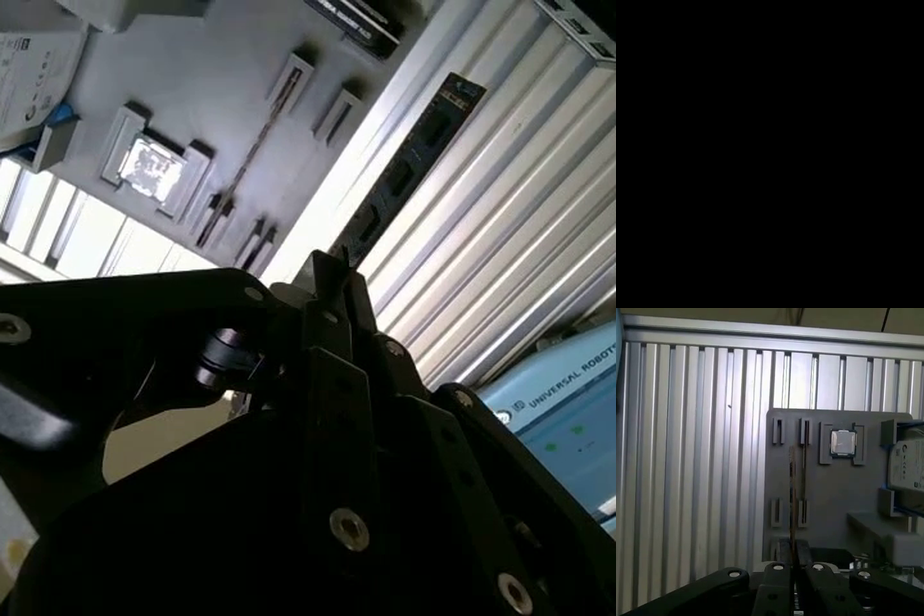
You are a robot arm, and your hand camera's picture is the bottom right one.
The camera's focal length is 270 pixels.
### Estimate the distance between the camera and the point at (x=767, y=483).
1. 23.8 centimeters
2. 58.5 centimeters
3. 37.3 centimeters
3.

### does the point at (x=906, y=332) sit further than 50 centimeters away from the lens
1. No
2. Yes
1.

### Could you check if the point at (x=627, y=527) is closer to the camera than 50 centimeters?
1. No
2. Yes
2.

